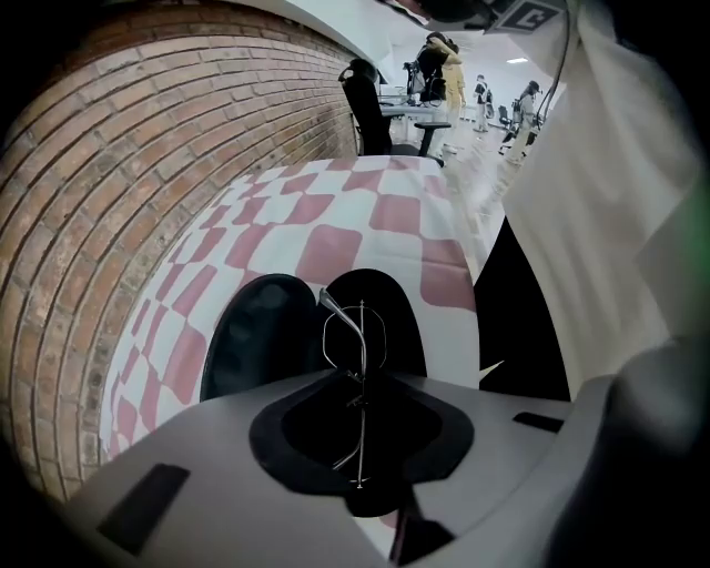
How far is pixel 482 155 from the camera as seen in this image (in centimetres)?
180.7

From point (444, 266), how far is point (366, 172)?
244mm

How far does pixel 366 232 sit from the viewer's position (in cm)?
19.8

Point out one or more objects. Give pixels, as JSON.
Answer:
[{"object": "glasses", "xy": [362, 345]}]

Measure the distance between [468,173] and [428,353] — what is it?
7.937 feet

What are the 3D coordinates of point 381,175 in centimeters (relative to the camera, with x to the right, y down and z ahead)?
(4.6, -19.9, 27.0)

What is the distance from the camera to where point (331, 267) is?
0.176 metres

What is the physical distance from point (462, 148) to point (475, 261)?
253.0 centimetres

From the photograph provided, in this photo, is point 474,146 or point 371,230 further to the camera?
point 474,146

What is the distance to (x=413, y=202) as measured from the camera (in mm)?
218

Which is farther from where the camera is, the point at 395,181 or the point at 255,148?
the point at 255,148

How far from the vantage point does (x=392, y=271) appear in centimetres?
16.5

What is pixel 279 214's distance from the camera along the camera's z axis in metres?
0.247

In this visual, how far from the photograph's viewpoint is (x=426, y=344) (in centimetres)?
12.6

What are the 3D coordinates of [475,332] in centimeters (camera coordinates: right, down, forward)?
(10.3, 4.1, 12.4)

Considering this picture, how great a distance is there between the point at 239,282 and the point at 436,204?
283 mm

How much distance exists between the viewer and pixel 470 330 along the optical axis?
0.125 m

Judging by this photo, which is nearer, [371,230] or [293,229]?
[371,230]
